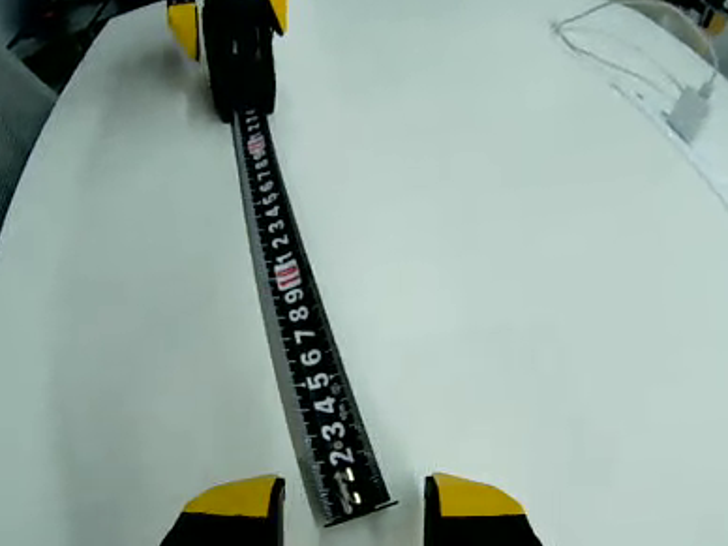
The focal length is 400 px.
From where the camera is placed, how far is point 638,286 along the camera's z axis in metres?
0.187

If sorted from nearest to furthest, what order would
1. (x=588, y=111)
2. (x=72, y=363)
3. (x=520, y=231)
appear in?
(x=72, y=363), (x=520, y=231), (x=588, y=111)

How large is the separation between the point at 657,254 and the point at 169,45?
0.498 meters

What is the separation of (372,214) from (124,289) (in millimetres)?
135

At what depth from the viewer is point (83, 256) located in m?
0.187

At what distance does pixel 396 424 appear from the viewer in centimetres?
14.8

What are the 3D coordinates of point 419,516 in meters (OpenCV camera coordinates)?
(0.021, 0.091, 0.128)

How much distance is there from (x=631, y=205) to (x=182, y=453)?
0.958 ft

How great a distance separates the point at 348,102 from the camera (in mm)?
263

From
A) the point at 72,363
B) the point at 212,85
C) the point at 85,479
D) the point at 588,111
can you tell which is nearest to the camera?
the point at 85,479

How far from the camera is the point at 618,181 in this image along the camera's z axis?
234 millimetres

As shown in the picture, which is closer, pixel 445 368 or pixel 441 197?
pixel 445 368

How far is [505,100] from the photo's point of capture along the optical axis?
27.6 cm

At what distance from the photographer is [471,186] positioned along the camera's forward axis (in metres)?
0.220

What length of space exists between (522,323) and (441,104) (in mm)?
174

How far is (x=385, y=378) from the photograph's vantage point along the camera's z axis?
15.9 centimetres

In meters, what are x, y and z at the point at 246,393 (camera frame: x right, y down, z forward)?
(-0.048, 0.049, 0.152)

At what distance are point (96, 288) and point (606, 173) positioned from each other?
328mm

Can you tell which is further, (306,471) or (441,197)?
(441,197)

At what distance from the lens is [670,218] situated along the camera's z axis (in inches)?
8.60

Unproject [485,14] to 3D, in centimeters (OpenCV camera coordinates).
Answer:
(14.9, -31.6, 39.4)

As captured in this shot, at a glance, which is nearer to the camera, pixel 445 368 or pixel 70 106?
pixel 445 368

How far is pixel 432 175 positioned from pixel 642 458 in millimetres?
189
